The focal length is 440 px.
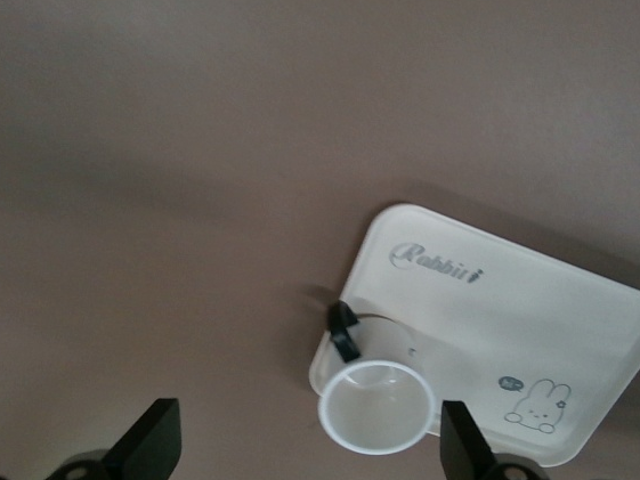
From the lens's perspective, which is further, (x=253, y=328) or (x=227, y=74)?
(x=253, y=328)

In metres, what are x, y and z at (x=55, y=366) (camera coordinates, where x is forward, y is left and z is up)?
(0.461, 0.274, -0.131)

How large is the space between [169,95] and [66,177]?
121 mm

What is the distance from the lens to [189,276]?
1.390ft

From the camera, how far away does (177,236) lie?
412 millimetres

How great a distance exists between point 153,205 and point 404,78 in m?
0.244

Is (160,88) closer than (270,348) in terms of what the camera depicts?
Yes

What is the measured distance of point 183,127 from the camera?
38.2 cm

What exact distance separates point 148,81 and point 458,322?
351 mm

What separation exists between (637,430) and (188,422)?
19.23 inches

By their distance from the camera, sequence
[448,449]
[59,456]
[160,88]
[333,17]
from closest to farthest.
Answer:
1. [448,449]
2. [333,17]
3. [160,88]
4. [59,456]

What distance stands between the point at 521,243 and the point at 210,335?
312 mm

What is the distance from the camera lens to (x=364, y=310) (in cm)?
42.4

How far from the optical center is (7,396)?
47.5 cm

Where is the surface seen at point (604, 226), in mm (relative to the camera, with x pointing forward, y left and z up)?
(391, -259, 13)

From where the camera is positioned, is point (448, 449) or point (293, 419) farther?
point (293, 419)

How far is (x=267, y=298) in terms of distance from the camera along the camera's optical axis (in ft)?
1.403

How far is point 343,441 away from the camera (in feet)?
1.216

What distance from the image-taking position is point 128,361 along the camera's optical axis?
456mm

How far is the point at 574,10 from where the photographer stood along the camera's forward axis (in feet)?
1.118

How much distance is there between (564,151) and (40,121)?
1.468 ft

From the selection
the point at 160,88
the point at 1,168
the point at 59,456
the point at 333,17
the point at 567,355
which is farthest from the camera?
the point at 59,456

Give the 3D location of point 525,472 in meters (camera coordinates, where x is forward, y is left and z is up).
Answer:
(0.099, -0.048, -0.055)
